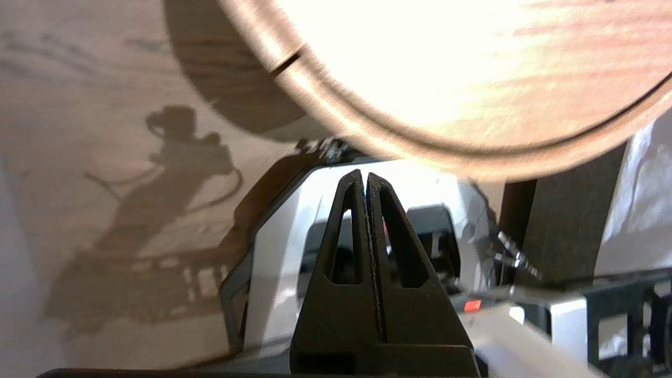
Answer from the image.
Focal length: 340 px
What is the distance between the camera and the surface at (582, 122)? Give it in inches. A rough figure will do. 9 in, roughly.
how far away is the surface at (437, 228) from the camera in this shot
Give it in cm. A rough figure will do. Somewhere near 66 cm.
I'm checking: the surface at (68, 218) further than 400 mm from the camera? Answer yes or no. yes
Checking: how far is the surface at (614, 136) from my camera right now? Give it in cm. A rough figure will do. Around 23 cm.
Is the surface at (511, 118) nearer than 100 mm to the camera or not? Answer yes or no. no
